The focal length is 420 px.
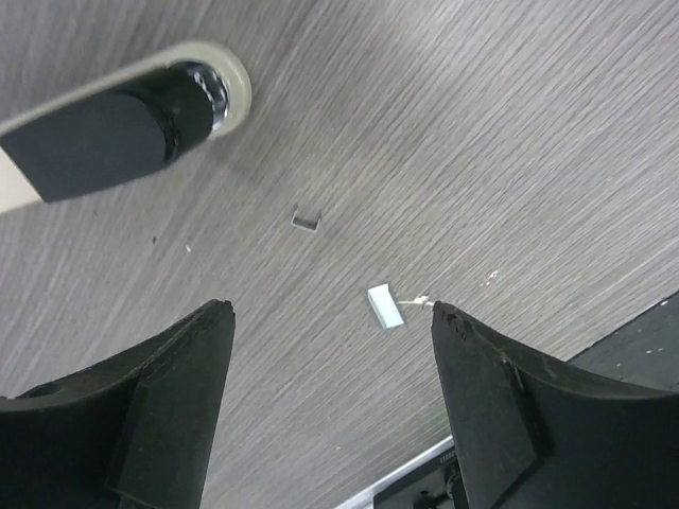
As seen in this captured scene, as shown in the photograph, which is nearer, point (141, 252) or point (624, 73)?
point (624, 73)

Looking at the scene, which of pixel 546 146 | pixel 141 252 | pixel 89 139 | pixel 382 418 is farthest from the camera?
pixel 382 418

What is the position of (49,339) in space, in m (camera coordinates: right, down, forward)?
(-0.179, 0.051, 0.254)

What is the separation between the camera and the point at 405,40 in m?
0.157

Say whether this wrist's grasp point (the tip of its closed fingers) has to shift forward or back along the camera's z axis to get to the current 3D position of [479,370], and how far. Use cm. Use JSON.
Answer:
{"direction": "back", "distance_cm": 4.8}

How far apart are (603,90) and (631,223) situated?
69 mm

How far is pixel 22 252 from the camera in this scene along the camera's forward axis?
21.8 centimetres

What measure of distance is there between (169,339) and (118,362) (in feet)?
0.049

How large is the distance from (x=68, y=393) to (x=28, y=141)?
10.1 centimetres

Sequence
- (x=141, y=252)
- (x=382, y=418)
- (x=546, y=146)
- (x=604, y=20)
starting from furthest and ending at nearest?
1. (x=382, y=418)
2. (x=141, y=252)
3. (x=546, y=146)
4. (x=604, y=20)

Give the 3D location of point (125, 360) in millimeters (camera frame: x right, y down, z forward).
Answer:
(-47, 22, 90)

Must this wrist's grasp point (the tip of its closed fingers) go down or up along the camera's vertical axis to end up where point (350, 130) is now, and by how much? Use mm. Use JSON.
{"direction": "up", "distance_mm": 72}

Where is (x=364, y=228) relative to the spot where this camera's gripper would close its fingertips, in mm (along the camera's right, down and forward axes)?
(15, -32, 54)

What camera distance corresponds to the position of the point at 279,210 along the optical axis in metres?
0.199

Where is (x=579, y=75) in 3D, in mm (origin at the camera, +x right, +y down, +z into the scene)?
(94, -71, 162)

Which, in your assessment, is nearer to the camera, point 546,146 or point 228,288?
point 546,146

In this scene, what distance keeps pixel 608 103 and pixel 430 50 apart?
0.251 feet

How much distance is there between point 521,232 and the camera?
202 millimetres

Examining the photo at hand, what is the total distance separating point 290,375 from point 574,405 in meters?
0.220

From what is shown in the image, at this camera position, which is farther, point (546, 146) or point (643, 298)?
point (643, 298)

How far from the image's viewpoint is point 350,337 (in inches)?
9.59

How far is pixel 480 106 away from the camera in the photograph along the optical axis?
17.0 centimetres

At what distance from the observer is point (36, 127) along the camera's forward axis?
0.125m

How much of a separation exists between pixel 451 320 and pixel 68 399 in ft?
0.319

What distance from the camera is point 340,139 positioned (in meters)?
0.179

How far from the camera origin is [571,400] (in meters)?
0.062

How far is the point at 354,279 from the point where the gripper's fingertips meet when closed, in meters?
0.072
